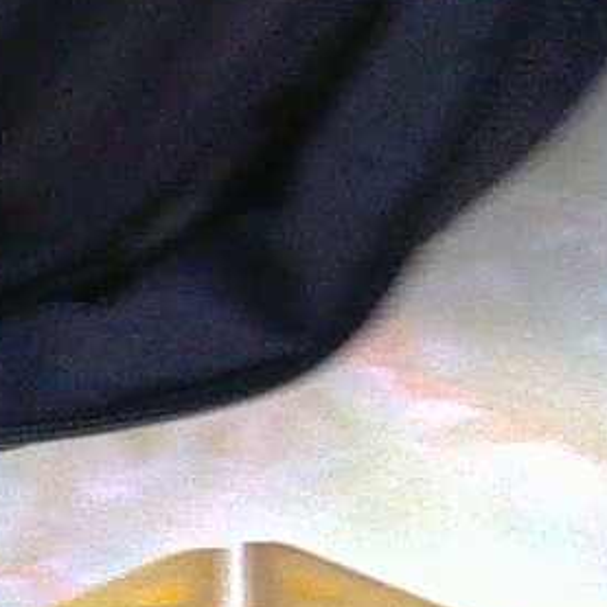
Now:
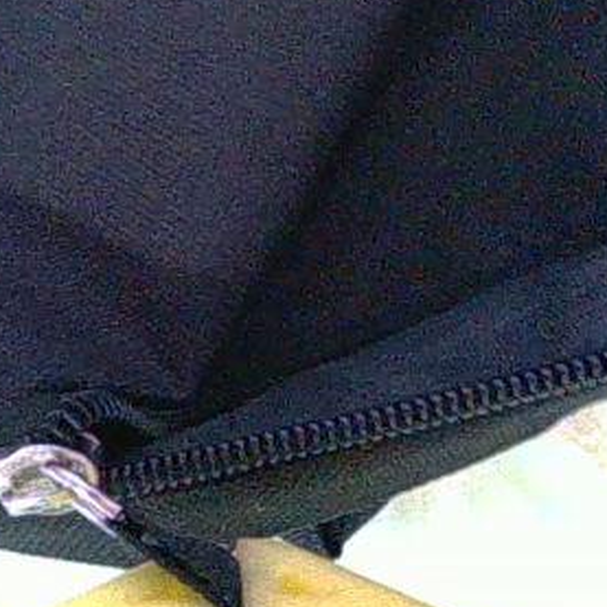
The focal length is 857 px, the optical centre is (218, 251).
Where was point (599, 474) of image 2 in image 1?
[404, 395]
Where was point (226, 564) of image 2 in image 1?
on the gripper
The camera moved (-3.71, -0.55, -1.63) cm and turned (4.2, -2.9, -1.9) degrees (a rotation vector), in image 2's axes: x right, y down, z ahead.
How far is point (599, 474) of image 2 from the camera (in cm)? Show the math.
Match in image 1: (404, 395)
Lens distortion: small
Without the rotation = (404, 395) rotated by (-4.2, 2.9, 1.9) degrees = (447, 470)
Parallax in x = 447 - 599 = -152 px
Pixels from centre = 447 - 218 = 229 px
Depth = (focal length * move right - pixels from centre * move ahead) / parallax = (857 * (-3.71) - 229 * (-1.63)) / (-152) = (-3179.47 - (-373.27)) / (-152) = -2806.2 / (-152) = 18.5 cm
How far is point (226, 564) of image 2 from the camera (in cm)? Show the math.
Match in image 1: it moves with the camera, so can't triangulate
Estimated depth: about 8.4 cm
